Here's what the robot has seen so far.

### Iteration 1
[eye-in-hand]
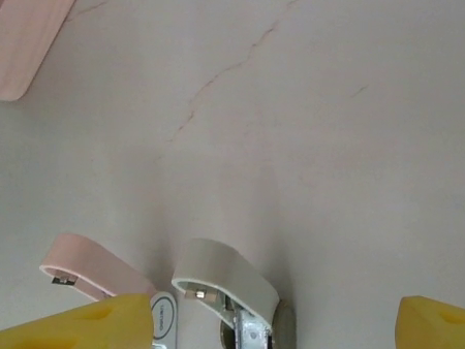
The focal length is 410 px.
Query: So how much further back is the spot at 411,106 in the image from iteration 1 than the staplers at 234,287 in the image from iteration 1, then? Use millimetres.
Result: 35 mm

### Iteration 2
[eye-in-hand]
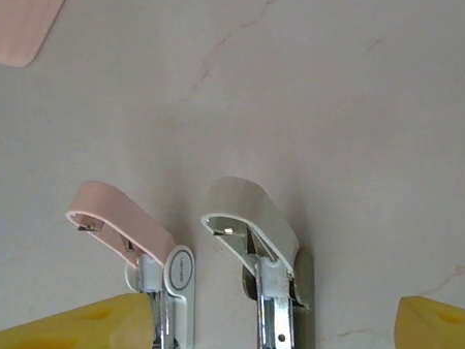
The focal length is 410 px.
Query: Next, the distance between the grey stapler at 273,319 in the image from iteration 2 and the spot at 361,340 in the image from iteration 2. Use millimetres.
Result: 42 mm
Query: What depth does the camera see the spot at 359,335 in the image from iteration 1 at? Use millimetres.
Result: 177 mm
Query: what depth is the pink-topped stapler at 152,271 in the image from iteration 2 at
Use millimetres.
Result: 213 mm
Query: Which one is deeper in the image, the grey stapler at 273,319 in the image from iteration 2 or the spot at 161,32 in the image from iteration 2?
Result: the spot at 161,32 in the image from iteration 2
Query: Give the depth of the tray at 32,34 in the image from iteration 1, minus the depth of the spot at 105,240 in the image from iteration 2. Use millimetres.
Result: 94 mm
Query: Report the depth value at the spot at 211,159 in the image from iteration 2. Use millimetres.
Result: 226 mm
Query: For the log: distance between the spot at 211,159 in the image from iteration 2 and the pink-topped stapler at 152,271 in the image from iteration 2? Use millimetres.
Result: 67 mm
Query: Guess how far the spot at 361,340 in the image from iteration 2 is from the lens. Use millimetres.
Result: 183 mm
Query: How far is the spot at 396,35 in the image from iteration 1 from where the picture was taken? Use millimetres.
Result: 183 mm
